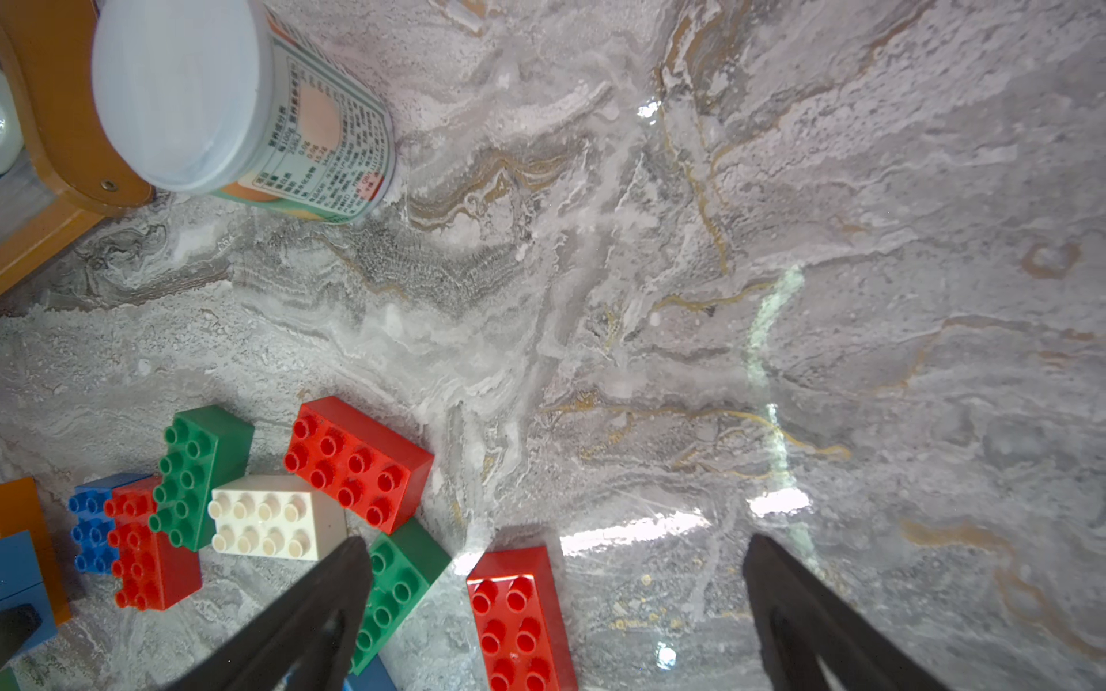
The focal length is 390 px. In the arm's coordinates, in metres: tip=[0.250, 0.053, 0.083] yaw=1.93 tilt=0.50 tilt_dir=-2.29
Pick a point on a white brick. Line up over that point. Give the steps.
White brick: pixel (274, 516)
Spot straight below the gripper: (599, 461)
Error right in the picture ≈ -0.154 m
Error up in the picture ≈ -0.033 m
Picture right, in the arm's axes = (cos(yaw), sin(yaw)) = (cos(1.93), sin(1.93)) = (-0.352, 0.936)
Picture up, in the arm's axes = (-sin(yaw), cos(yaw)) = (-0.936, -0.352)
Move = error right * picture right + error up * picture up = -0.154 * (-0.352, 0.936) + (-0.033) * (-0.936, -0.352) = (0.085, -0.133) m
Target = tip + move = (0.250, 0.053) + (0.085, -0.133) = (0.335, -0.080) m
Length of the move = sqrt(0.085^2 + (-0.133)^2) = 0.158 m
Lined up to begin with (within 0.02 m)? 0.158 >= 0.02, so no
